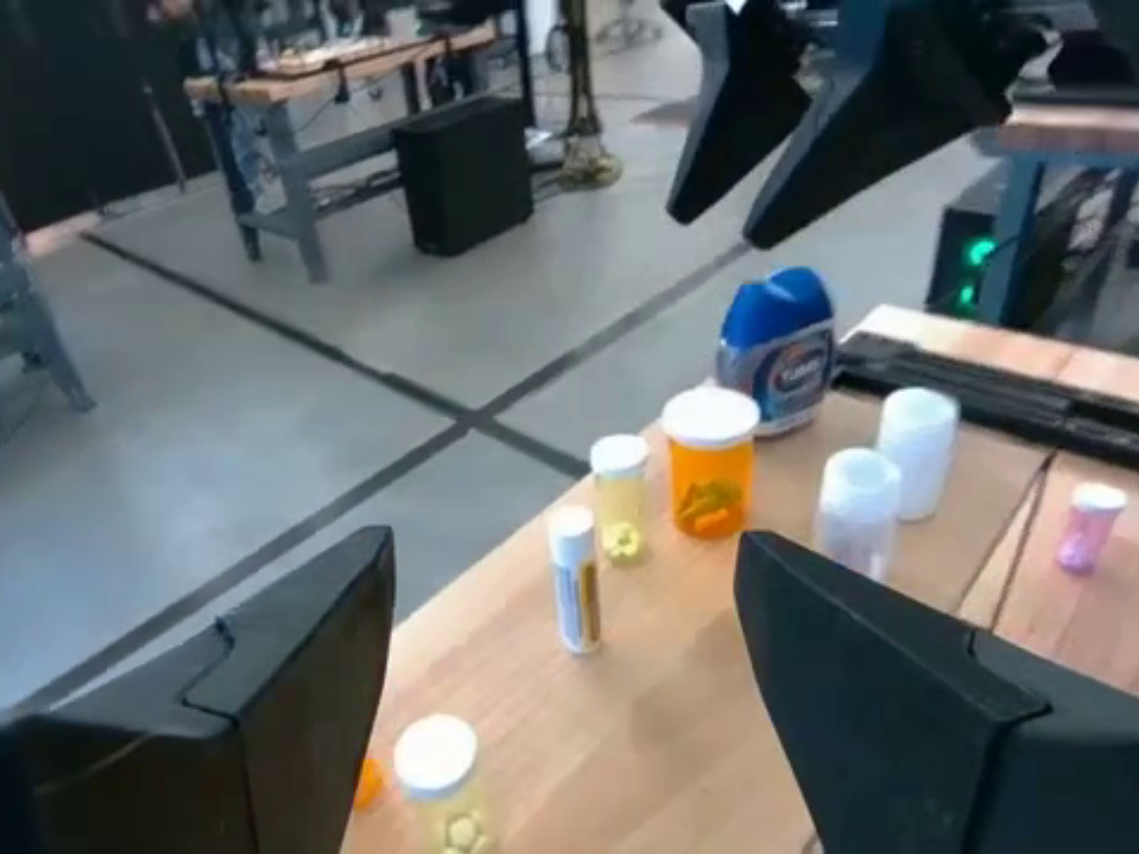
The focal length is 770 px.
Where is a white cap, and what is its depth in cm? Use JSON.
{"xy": [440, 743], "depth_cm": 24.9}
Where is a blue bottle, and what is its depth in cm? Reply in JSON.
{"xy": [777, 328], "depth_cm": 42.2}
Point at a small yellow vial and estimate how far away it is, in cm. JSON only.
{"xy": [618, 454], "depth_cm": 36.7}
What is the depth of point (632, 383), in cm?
238.5
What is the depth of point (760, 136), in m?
0.297
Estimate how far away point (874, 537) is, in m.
0.341
